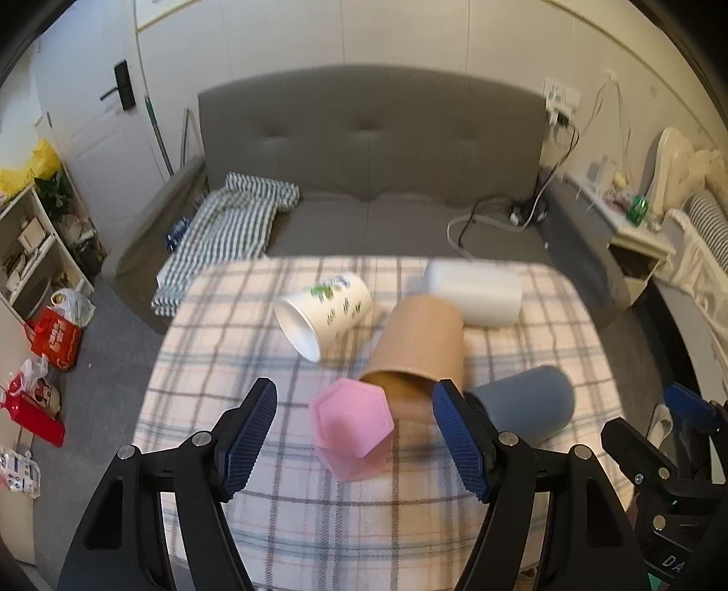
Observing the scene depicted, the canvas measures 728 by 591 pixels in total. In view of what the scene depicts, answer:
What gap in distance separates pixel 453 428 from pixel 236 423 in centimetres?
7.6

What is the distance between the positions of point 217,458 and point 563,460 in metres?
0.11

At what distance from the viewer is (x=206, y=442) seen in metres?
0.07

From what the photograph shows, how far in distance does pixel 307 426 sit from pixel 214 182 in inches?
37.51

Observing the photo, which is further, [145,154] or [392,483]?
[145,154]

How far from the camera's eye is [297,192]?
836mm

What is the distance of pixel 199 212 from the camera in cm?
70.4

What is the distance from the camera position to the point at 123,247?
563mm

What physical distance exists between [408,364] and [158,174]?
4.522ft

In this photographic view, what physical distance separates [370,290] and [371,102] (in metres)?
0.66

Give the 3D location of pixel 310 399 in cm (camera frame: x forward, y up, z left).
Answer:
(25.9, -8.4, 4.2)

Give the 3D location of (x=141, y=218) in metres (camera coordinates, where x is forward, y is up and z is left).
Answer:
(0.633, 0.282, 0.642)

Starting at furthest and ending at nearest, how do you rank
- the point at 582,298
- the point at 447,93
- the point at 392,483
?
the point at 447,93, the point at 582,298, the point at 392,483

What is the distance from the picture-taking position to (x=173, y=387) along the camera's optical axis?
262mm

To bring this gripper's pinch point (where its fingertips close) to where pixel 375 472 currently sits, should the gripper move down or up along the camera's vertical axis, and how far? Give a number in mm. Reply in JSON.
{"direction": "down", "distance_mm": 94}

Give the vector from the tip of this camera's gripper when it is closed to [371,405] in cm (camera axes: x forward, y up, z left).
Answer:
(2.9, -2.0, -1.1)

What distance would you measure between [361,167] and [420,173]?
186 mm

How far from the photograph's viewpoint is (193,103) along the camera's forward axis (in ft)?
2.25

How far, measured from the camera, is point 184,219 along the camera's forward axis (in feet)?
2.43

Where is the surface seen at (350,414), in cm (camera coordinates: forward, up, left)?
(15.6, -6.0, 0.2)

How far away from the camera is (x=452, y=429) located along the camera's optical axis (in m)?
0.09

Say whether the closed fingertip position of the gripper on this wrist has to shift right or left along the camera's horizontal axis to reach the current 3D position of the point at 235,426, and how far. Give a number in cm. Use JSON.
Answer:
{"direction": "left", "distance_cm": 3.8}

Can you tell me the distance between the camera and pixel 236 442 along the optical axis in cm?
7.3

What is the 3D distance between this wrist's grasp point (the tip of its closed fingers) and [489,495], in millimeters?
83

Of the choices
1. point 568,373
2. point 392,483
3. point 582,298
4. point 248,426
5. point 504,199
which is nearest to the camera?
point 248,426

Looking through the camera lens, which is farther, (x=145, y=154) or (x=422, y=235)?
(x=145, y=154)

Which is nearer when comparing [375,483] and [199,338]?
[375,483]
